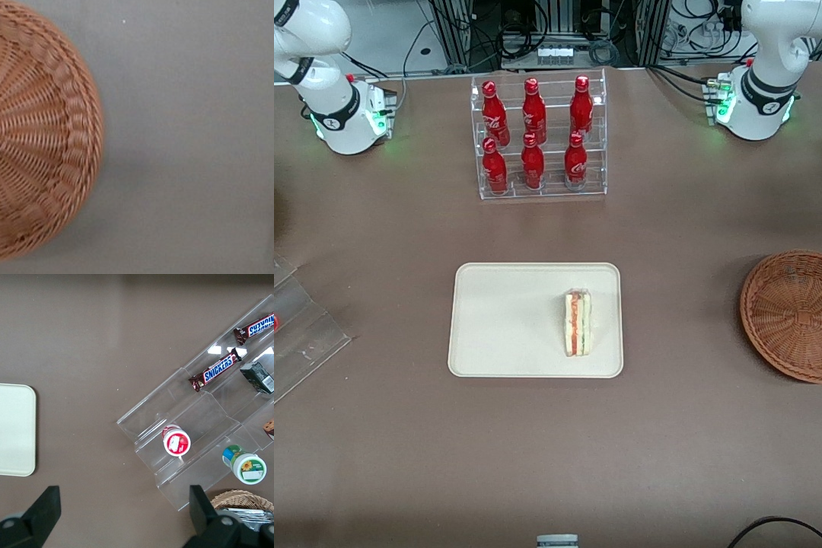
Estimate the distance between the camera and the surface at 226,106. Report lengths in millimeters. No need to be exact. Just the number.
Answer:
565
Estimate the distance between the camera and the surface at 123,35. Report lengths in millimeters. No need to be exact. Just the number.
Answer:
530
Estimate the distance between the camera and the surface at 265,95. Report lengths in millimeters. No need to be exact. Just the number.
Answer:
571
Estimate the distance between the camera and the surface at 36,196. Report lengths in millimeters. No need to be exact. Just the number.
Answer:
522
